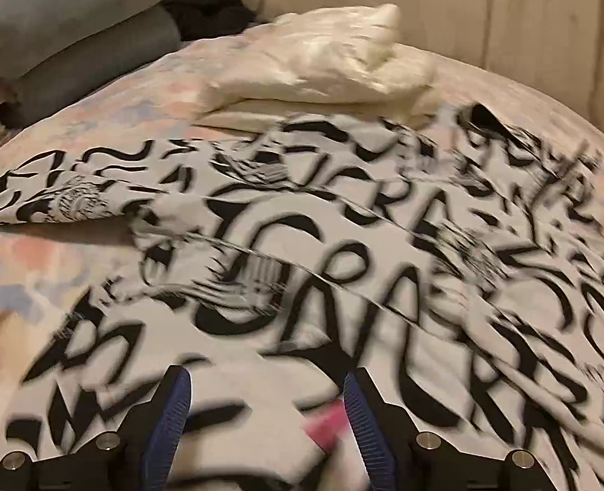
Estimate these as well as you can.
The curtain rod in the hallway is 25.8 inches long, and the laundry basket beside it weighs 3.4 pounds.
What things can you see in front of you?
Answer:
I can see a printed fabric item, a puffy bundle, a patterned bed cover, some grey cushion-like items and a pale panelled surface behind.
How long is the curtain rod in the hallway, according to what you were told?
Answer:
The curtain rod in the hallway is 25.8 inches long.
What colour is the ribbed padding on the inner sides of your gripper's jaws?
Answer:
Dark blue
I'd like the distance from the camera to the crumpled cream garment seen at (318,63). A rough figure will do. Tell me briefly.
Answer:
Looks like 50 cm.
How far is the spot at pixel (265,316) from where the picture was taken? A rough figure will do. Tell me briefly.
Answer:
29 cm from the camera.
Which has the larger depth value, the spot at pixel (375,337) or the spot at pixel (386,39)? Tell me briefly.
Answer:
It would be the spot at pixel (386,39).
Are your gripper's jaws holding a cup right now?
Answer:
No, there is no cup between my jaws.
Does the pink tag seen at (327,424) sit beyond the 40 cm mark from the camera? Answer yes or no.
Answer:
No
